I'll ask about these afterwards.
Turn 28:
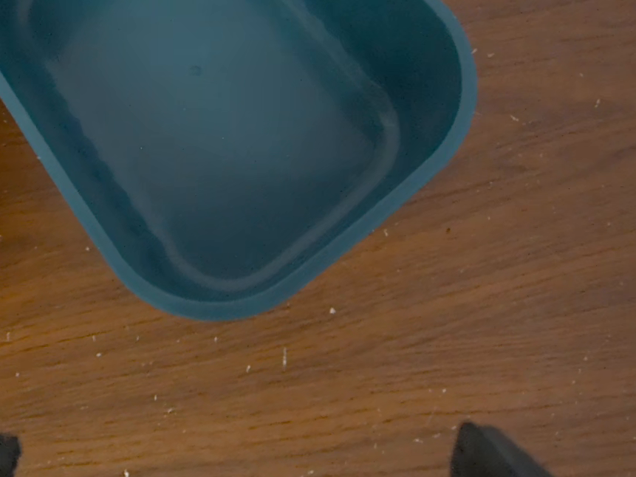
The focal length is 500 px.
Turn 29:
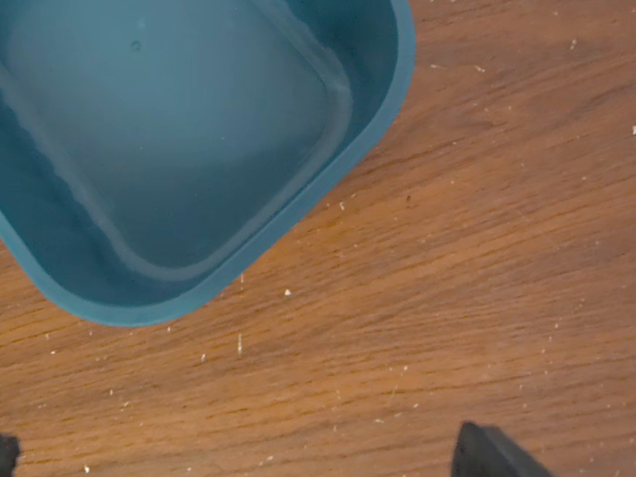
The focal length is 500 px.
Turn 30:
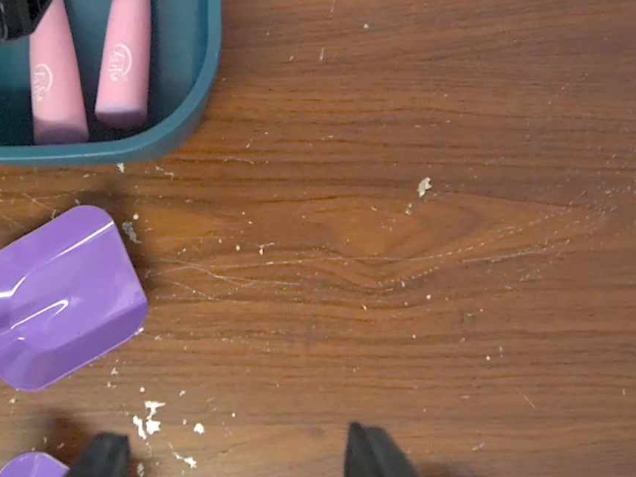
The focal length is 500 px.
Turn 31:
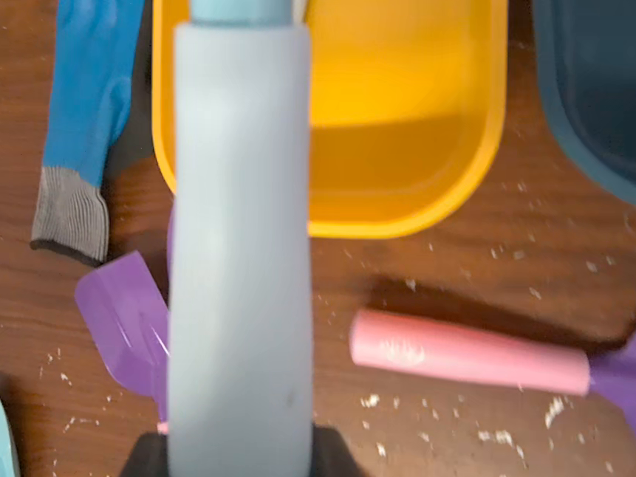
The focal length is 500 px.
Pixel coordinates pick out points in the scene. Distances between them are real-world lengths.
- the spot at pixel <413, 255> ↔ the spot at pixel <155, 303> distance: 6 in
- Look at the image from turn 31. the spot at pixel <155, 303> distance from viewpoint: 12 in
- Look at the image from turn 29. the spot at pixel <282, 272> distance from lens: 9 in
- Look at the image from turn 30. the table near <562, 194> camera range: 12 in
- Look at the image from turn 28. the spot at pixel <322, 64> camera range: 11 in
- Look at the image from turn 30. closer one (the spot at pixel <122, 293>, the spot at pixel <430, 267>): the spot at pixel <122, 293>
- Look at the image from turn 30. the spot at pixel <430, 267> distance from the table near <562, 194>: 3 in
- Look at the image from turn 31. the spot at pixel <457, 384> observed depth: 11 in
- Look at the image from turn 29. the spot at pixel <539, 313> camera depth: 9 in
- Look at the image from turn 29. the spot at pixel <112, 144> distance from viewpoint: 9 in
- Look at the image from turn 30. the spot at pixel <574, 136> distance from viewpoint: 12 in
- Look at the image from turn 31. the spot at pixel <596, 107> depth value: 10 in
